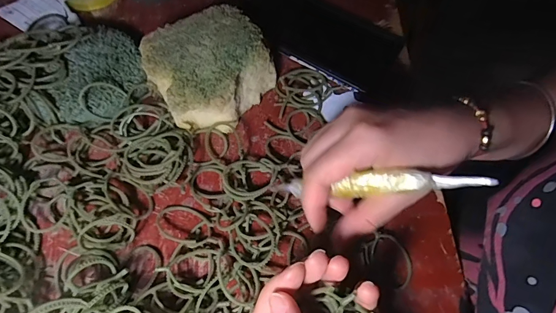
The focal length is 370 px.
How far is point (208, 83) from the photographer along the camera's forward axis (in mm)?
307

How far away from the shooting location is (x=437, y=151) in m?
0.23

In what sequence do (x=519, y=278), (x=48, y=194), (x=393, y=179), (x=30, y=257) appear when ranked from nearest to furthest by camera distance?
1. (x=519, y=278)
2. (x=393, y=179)
3. (x=30, y=257)
4. (x=48, y=194)

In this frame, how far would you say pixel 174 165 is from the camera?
299mm

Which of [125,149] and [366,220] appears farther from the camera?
[125,149]

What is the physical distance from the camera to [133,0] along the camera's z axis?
1.284 ft

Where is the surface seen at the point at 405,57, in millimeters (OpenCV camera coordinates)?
(127, -99, 366)

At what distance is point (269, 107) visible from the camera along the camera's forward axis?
0.34 m

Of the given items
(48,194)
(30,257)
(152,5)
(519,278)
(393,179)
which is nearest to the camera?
(519,278)

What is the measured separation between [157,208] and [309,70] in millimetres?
188

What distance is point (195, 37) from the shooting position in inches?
12.81

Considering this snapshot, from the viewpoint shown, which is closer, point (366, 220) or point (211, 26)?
point (366, 220)

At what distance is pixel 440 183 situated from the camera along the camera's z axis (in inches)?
8.79

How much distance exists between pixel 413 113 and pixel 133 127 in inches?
8.98

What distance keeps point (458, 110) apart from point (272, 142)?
0.495 ft

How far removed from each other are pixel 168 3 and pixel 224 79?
151 millimetres

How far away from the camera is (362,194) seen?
248 mm

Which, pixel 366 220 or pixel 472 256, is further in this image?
pixel 472 256

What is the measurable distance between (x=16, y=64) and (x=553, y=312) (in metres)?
0.41

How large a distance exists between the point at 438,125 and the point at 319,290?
5.10 inches

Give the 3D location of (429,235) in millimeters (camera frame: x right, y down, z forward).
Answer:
(122, 63, 293)

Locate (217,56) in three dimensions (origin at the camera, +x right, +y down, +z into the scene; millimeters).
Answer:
(-51, -86, 318)

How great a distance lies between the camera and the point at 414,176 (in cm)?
22.8
